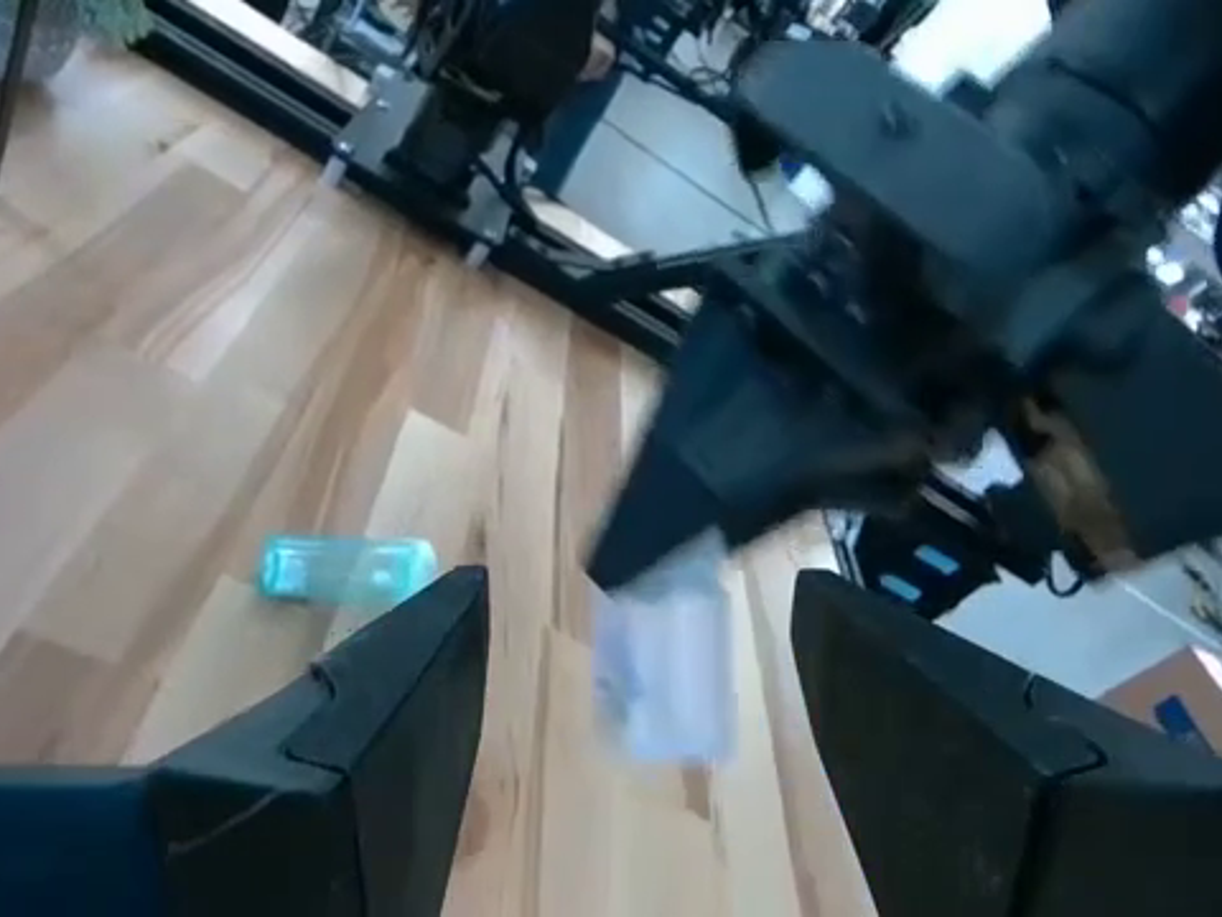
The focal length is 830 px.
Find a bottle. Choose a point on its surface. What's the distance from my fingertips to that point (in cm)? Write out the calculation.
Where the fingertips would meet: at (657, 609), depth: about 11.0 cm
Bottle: at (367, 574), depth: about 31.7 cm
Ahead = object depth - fingertip depth = 31.7 - 11.0 = 20.7 cm
Right of the fingertips: about -9.2 cm
Down from the fingertips: about 2.3 cm
Straight-line distance = sqrt(ahead^2 + right^2 + down^2) = sqrt(20.7^2 + (-9.2)^2 + 2.3^2) = 22.8 cm
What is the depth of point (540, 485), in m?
0.446
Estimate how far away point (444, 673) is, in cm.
7.8
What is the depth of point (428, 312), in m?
0.501
